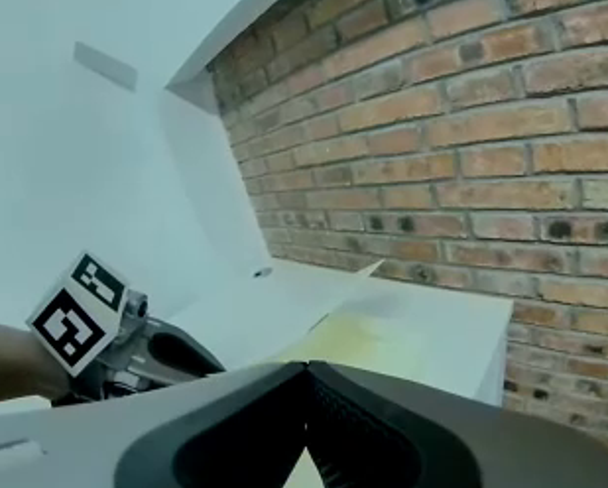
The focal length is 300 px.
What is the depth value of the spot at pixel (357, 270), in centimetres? Roughly 78.4 centimetres.
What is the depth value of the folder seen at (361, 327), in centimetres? Roughly 59.3 centimetres.
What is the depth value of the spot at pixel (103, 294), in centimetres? Roughly 22.9 centimetres.
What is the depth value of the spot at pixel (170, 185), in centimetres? Roughly 91.7 centimetres.
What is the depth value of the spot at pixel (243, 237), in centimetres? Roughly 103.9 centimetres.
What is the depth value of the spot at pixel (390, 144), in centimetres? Roughly 54.5 centimetres.
